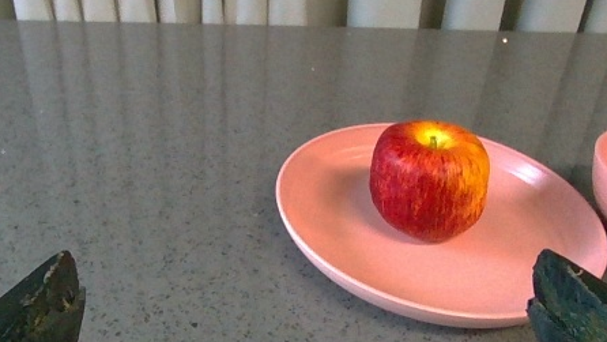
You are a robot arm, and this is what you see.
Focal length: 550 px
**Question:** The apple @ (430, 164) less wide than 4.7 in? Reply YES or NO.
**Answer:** YES

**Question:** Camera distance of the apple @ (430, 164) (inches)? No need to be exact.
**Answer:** approx. 12 in

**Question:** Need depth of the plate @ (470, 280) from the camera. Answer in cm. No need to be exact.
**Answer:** approx. 31 cm

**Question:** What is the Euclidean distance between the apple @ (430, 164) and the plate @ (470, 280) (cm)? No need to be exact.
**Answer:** approx. 7 cm

